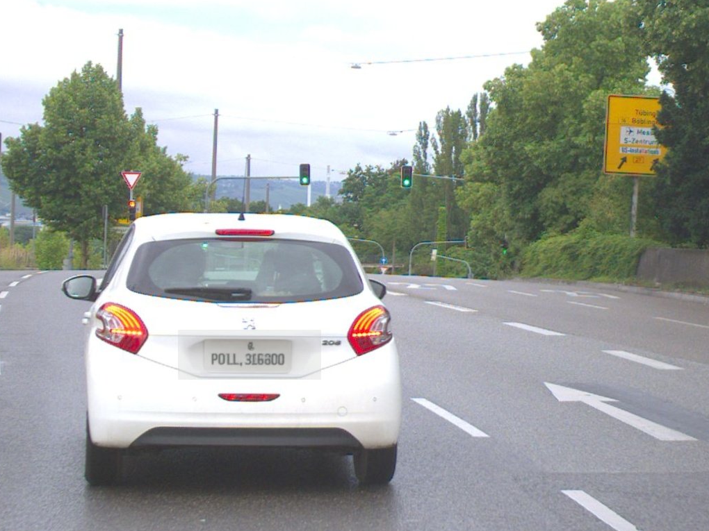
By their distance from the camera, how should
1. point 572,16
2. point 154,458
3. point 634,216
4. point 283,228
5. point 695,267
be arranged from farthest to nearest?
point 572,16, point 634,216, point 695,267, point 283,228, point 154,458

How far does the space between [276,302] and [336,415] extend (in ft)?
2.07

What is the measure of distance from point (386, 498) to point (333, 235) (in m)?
1.46

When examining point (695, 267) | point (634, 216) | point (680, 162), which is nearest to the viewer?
point (695, 267)

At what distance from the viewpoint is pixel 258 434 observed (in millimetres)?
11750

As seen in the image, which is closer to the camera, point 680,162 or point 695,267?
point 695,267

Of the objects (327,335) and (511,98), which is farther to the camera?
(511,98)

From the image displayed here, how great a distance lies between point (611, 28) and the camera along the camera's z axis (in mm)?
78672

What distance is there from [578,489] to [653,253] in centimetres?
4155

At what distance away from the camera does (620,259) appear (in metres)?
57.8

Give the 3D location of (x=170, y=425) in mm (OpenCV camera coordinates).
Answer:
(-904, 784, 11743)

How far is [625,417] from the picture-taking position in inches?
704

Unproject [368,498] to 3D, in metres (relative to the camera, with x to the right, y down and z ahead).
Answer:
(0.07, 1.23, 12.71)

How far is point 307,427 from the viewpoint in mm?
11791

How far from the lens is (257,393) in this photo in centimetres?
1180

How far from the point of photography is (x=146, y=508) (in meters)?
12.1

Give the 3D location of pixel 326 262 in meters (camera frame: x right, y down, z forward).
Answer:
(-0.14, -0.01, 12.08)

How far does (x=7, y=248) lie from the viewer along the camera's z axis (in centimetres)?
7751

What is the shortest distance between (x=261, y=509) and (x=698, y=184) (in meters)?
44.0

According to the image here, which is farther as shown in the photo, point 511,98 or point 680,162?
point 511,98

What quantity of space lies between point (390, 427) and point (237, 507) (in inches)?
40.9

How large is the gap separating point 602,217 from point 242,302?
2482 inches

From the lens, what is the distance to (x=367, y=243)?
1283cm
